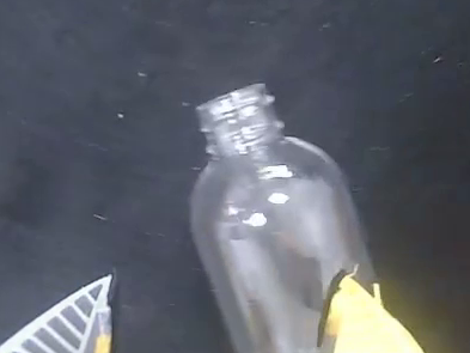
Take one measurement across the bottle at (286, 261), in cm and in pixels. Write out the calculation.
Real size ≈ 4.9 cm
Edges: (213, 288), (361, 235)
Size in the image = √((361 − 213)² + (288 − 235)²) = 157 px
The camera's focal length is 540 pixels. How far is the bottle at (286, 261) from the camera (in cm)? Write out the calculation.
Distance = focal length × real size ÷ size in the image = 540 × 4.9 ÷ 157 = 16.9 cm
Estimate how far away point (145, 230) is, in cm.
16.7
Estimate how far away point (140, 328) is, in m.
0.174
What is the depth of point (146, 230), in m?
0.167
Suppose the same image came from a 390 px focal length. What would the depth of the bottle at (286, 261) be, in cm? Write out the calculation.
Distance = focal length × real size ÷ size in the image = 390 × 4.9 ÷ 157 = 12.2 cm
